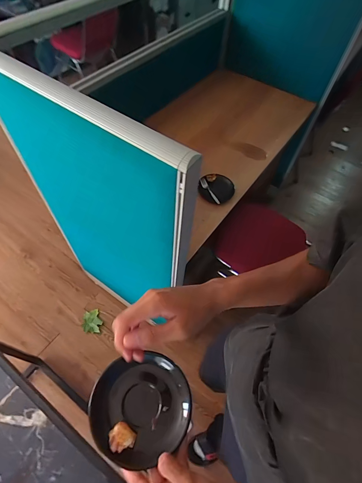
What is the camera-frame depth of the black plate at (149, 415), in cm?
38.0
